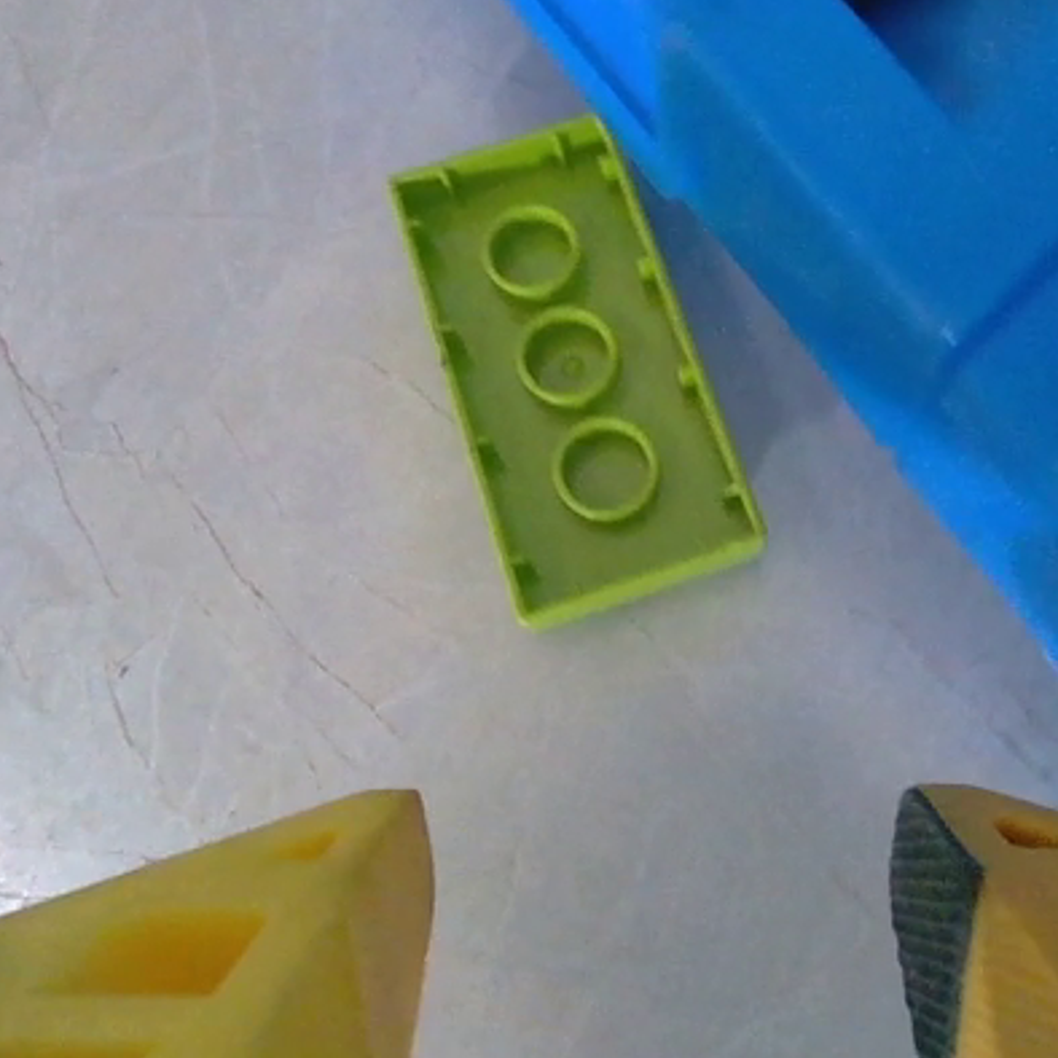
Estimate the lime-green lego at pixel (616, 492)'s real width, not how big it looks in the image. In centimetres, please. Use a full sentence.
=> A gripper closing on the lime-green lego at pixel (616, 492) needs an opening of about 3.1 cm.
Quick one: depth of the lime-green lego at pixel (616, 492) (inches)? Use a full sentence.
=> The lime-green lego at pixel (616, 492) sits 5.3 in from the camera.
